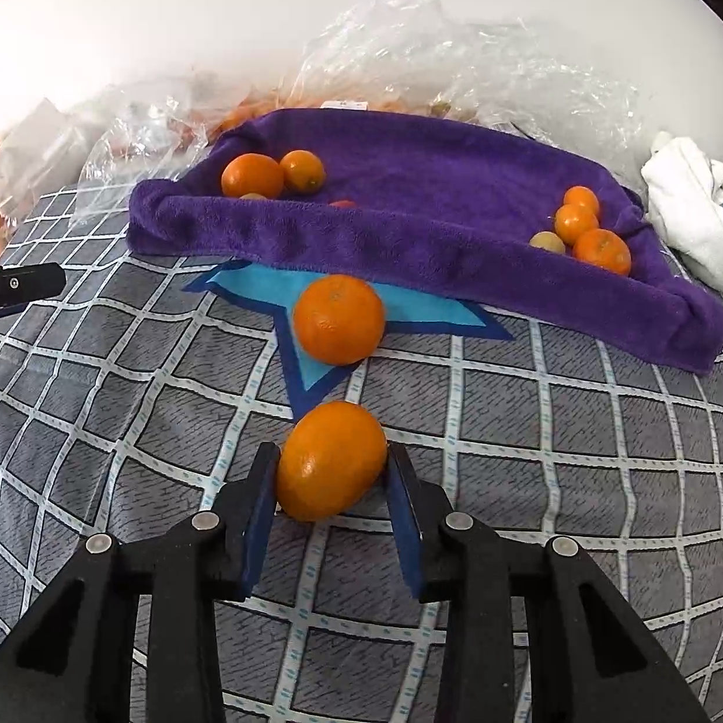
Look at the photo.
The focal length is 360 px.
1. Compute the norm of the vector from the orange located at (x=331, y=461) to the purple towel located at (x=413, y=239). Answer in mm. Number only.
116
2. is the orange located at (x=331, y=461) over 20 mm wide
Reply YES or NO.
YES
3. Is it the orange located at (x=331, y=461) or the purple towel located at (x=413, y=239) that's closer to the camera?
orange
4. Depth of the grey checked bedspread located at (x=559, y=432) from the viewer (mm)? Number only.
130
